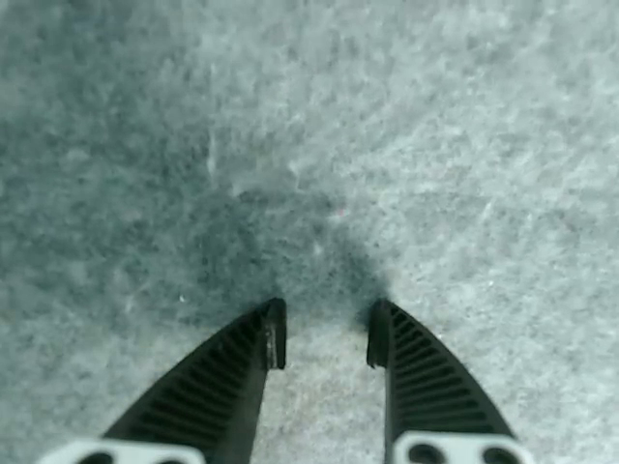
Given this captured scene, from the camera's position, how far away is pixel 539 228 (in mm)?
115

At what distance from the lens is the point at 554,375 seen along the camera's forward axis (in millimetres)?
123

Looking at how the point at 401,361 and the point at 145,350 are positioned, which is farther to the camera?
the point at 145,350

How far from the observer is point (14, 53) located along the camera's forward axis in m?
0.107

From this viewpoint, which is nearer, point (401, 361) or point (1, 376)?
point (401, 361)

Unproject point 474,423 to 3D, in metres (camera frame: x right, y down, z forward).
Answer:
(0.029, 0.035, 0.080)

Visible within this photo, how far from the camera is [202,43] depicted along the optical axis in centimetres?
10.6

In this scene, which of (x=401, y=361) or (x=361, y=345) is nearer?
(x=401, y=361)

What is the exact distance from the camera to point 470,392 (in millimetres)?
88

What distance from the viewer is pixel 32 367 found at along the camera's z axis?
0.123 metres

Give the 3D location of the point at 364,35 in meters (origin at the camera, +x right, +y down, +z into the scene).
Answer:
(0.011, -0.047, 0.105)

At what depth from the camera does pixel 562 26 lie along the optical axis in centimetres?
10.4

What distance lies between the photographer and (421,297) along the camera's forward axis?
0.391 feet

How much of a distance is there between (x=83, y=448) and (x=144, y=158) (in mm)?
68

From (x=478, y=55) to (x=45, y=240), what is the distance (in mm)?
120

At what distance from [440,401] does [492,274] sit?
4.5 centimetres

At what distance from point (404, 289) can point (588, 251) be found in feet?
0.162

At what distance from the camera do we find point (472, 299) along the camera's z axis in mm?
119

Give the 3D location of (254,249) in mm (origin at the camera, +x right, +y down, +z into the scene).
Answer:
(-17, 5, 116)
